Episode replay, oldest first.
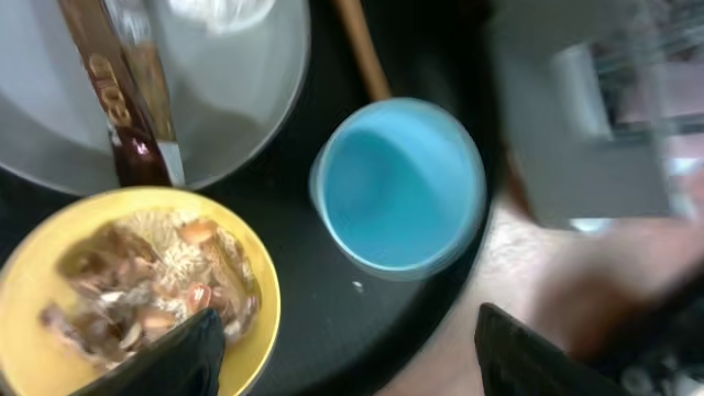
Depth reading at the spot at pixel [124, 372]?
The depth is 6.2 cm.
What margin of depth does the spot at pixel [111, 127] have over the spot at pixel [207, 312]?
The gap is 8.7 cm.
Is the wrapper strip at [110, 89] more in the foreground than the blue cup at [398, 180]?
Yes.
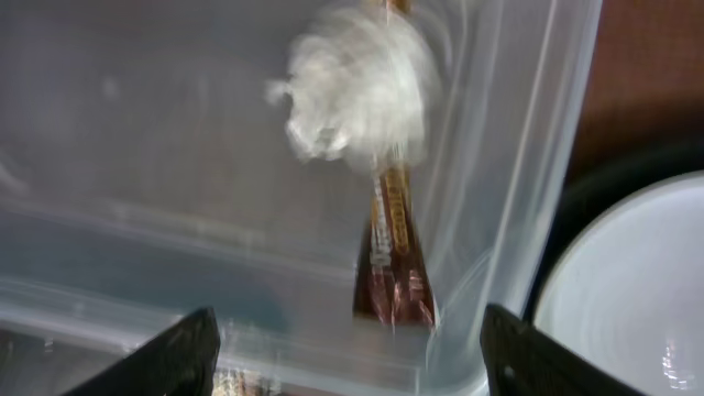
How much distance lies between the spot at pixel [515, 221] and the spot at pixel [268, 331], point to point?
I get 16.7 cm.
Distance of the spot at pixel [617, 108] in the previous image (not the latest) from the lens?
Roughly 19.9 cm from the viewpoint.
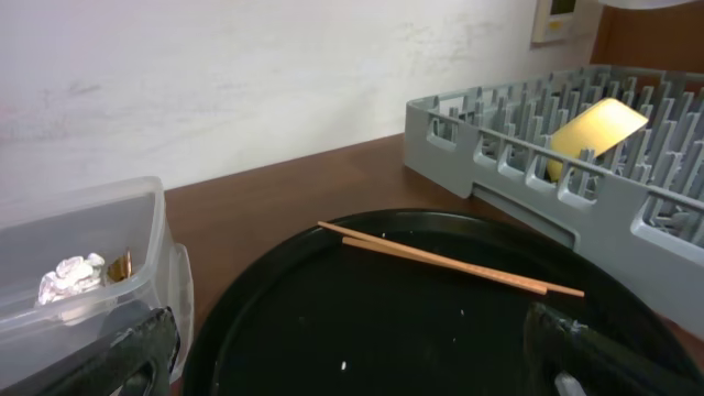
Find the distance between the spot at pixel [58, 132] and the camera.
The spot at pixel [58, 132] sits about 47.9 cm away.
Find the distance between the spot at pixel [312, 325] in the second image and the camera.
Somewhere near 23.0 cm.
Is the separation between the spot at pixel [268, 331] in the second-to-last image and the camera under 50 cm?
Yes.
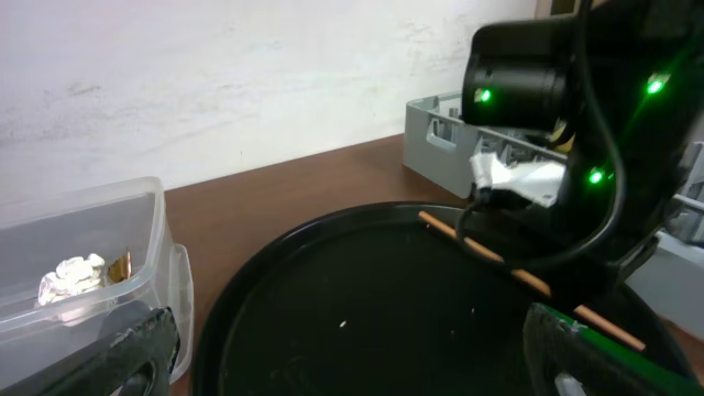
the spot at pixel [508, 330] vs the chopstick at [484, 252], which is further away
That's the chopstick at [484, 252].
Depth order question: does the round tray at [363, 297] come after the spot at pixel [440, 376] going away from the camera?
Yes.
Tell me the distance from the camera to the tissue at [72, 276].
The tissue at [72, 276] sits about 32.5 cm away.
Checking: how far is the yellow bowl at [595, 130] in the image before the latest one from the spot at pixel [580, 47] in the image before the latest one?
Roughly 66.0 cm in a straight line.
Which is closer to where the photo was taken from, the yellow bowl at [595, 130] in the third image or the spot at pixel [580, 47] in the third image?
That's the yellow bowl at [595, 130] in the third image.
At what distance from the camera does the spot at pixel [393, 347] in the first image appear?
Approximately 25.4 cm.
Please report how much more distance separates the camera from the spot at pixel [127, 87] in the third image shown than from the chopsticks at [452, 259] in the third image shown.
I'd say 11.6 cm.
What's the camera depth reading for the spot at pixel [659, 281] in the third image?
Depth: 29.9 cm.
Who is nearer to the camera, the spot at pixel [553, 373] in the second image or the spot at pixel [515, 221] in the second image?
The spot at pixel [553, 373] in the second image is closer.
